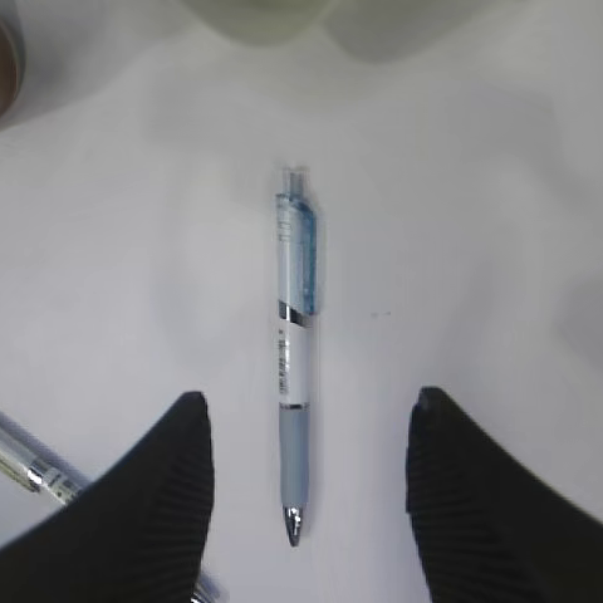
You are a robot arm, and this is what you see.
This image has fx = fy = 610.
Q: Check whether the blue-grey pen at x=294, y=214 sits less than 9 inches away from the jaw tips. (yes/no)
A: Yes
